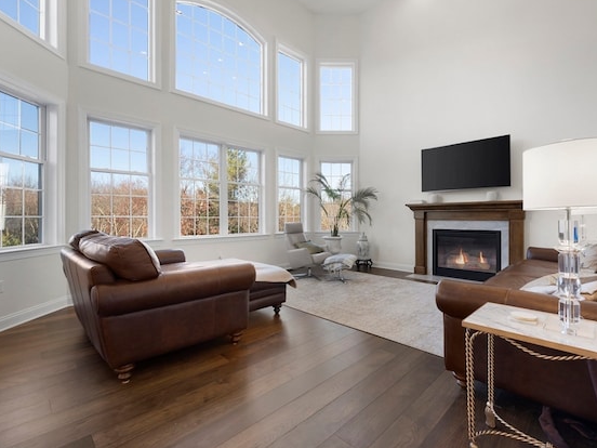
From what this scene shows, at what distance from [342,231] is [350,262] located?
7.04 ft

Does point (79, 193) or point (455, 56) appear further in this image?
point (455, 56)

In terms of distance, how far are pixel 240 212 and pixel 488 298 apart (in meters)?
4.68

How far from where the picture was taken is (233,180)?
5671mm

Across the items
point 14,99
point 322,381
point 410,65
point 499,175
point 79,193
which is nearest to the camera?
point 322,381

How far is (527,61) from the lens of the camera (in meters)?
4.52

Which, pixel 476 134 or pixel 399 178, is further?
pixel 399 178

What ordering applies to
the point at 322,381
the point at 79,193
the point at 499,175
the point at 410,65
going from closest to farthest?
the point at 322,381 → the point at 79,193 → the point at 499,175 → the point at 410,65

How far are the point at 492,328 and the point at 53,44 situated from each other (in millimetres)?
5011

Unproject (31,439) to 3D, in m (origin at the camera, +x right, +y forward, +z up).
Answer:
(-1.27, 1.50, -1.03)

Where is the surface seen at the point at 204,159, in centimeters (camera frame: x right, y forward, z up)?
(-160, 528, 110)

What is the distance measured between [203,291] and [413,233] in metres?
4.54

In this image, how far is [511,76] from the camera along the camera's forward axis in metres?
4.67

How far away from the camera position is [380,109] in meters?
6.28

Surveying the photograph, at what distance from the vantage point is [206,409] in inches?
67.2

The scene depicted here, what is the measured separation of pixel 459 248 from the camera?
5.28 metres

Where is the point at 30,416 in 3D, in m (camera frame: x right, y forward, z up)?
(-1.43, 1.68, -1.02)

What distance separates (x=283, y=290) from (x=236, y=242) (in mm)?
2424

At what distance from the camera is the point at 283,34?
6305mm

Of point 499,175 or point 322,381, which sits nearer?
point 322,381

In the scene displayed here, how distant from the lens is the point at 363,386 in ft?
6.23

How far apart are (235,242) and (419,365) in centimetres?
395

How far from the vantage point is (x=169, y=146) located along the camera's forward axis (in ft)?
15.5
